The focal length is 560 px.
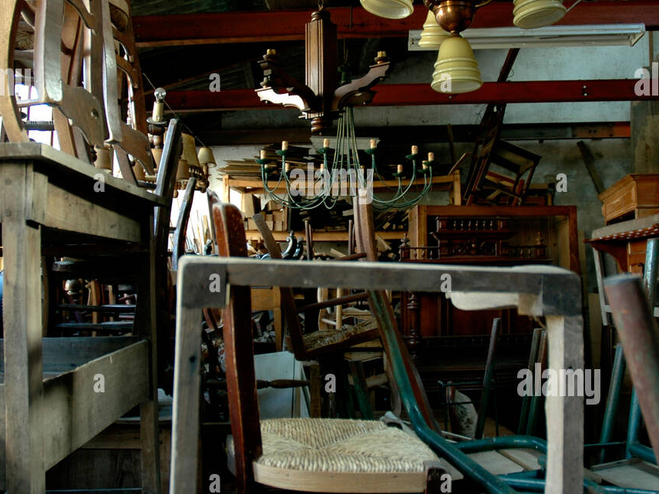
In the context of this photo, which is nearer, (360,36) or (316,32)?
(316,32)

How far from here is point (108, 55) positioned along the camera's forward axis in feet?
6.91

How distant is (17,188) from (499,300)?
0.97 meters

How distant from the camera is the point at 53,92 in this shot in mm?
1387

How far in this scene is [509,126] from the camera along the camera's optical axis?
9.67 meters

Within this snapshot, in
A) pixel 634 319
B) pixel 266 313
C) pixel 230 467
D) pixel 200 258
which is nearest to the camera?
pixel 634 319

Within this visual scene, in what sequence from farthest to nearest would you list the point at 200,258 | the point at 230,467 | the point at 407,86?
the point at 407,86
the point at 230,467
the point at 200,258

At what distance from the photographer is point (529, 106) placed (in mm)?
9697

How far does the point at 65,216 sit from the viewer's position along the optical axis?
1361 mm

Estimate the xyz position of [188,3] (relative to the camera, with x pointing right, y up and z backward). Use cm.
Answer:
(-156, 269, -603)

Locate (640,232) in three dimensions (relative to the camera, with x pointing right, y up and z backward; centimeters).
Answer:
(271, 13, -485)

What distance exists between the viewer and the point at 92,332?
206 inches

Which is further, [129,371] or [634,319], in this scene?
[129,371]

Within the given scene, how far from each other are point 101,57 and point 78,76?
18.3 inches

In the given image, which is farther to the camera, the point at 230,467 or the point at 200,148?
the point at 200,148

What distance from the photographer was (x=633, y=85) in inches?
254

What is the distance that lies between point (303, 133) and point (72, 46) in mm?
7462

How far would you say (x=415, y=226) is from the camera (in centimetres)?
746

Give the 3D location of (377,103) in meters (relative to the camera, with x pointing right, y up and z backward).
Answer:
(0.54, 1.62, -6.20)

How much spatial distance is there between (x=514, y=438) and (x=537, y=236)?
23.4ft

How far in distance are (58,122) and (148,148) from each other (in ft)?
2.29

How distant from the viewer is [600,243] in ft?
19.8

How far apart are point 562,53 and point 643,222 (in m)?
6.31
